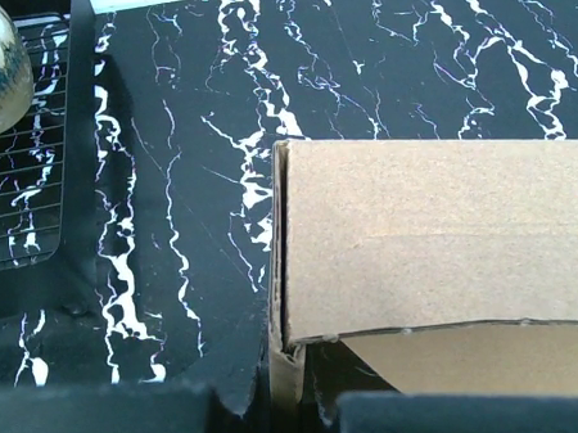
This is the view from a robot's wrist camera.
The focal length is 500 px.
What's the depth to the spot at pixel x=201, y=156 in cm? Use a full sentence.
The distance from the camera to the spot at pixel x=201, y=156 is 37.1 cm.
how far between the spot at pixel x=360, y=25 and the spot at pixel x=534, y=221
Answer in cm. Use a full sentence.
The spot at pixel x=360, y=25 and the spot at pixel x=534, y=221 are 39.0 cm apart.
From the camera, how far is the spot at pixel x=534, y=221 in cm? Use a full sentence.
The spot at pixel x=534, y=221 lies at roughly 9.6 cm from the camera.
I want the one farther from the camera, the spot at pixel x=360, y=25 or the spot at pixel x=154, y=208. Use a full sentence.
Of the spot at pixel x=360, y=25 and the spot at pixel x=154, y=208, the more distant from the viewpoint is the spot at pixel x=360, y=25.
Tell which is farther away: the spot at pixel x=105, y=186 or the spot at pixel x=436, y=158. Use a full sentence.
In this photo, of the spot at pixel x=105, y=186 and the spot at pixel x=436, y=158, the more distant one is the spot at pixel x=105, y=186.
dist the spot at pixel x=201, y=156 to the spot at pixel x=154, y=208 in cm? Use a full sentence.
The segment joining the spot at pixel x=201, y=156 and the spot at pixel x=154, y=208 has a length of 5.4 cm.
